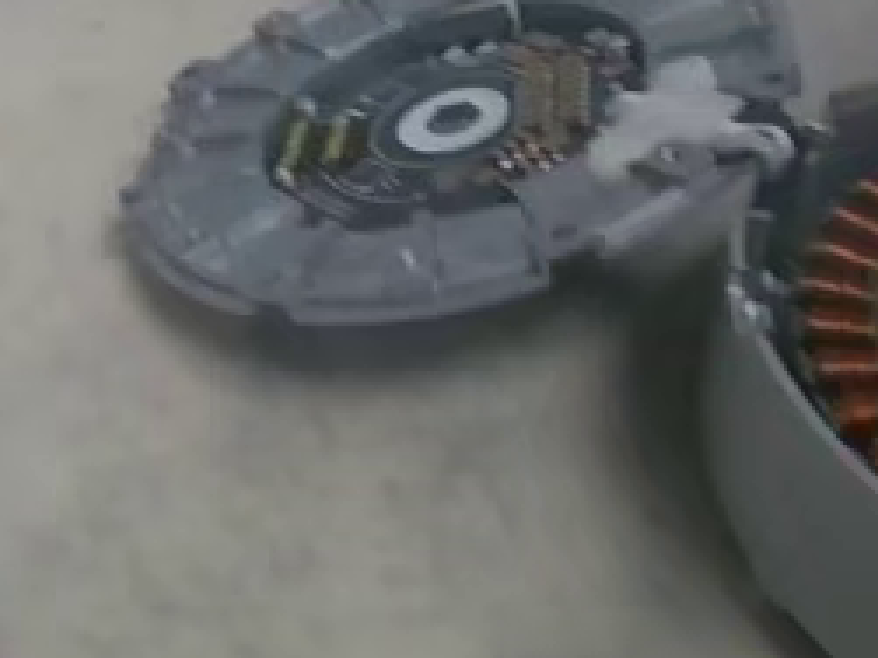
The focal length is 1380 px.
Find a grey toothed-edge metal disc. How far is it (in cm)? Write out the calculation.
Location: (376, 166)
Opposite edges: (124, 206), (791, 50)
Apparent span = √((791 - 124)² + (206 - 50)²) = 685 px
Real span ≈ 9.1 cm
Depth = focal length × real span / apparent span = 1380 × 9.1 / 685 = 18.3 cm
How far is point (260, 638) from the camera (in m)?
0.15
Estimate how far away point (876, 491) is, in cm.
12.1
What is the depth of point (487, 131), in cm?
18.0
